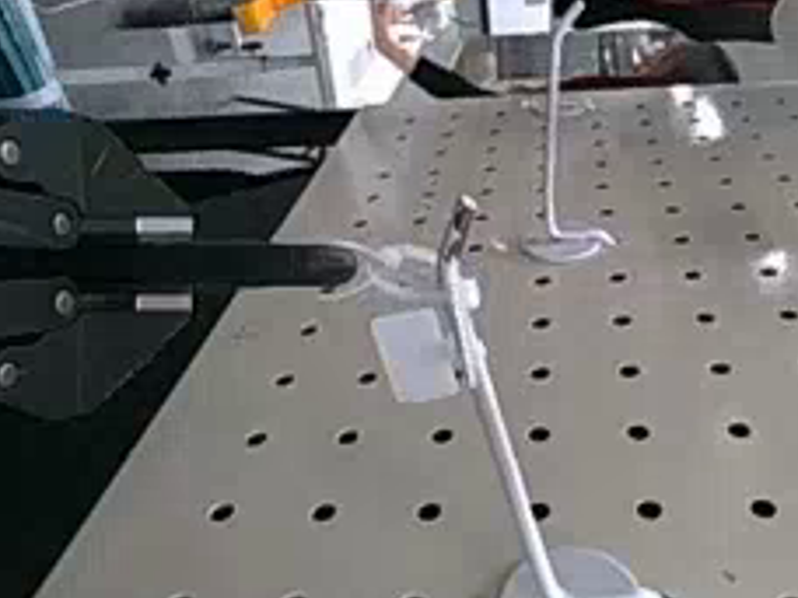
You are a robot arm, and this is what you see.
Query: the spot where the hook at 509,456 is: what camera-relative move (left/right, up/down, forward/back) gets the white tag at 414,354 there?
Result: Right: 0.7 inches; down: 0.8 inches; forward: 0.3 inches.
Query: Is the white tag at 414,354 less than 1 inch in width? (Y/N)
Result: Y.
